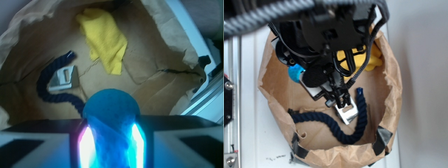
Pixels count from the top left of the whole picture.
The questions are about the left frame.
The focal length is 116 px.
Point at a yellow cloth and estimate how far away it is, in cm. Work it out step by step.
Location: (103, 40)
Opposite edges: (93, 8), (118, 75)
Size in pixels = √((118 − 93)² + (75 − 8)²) = 72 px
True size ≈ 13.3 cm
Distance from the camera = focal length × true size / size in pixels = 116 × 13.3 / 72 = 21.4 cm
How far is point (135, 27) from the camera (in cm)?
23.0
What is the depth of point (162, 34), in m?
0.126
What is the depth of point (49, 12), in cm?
13.6
